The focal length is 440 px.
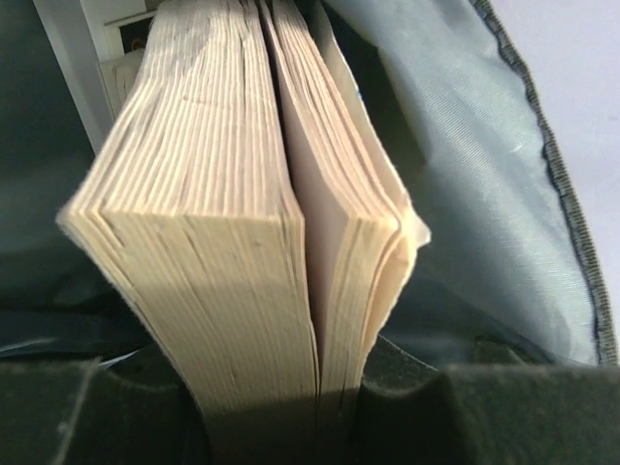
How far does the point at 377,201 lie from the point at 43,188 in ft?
0.816

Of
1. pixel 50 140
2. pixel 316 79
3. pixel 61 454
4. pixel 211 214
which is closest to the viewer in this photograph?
pixel 61 454

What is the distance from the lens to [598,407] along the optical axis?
3.3cm

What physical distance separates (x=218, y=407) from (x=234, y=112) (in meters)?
0.048

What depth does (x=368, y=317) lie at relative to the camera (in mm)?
63

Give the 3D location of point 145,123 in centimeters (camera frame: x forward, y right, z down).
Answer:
(6.6, -2.5, -1.7)

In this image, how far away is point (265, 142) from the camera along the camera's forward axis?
0.219 ft

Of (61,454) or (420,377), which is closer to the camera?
(61,454)

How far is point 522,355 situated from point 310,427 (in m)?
0.117

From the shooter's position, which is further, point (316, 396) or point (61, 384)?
point (316, 396)

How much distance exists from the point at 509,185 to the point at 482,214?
1.4cm

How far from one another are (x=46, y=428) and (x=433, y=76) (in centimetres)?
12.2

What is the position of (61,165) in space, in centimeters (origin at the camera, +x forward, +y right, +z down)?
(24.9, -14.8, -4.0)

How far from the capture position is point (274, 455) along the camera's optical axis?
7.6 cm

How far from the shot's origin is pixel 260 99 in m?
0.077

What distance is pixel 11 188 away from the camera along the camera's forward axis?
0.232m

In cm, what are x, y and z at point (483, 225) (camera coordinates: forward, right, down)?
(13.5, 5.2, -0.2)

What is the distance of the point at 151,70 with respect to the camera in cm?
8.0

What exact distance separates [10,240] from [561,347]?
0.271 metres

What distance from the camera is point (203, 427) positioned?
69mm

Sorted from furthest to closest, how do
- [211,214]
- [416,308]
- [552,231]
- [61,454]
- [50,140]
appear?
[50,140], [416,308], [552,231], [211,214], [61,454]

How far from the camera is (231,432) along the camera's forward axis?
0.231ft
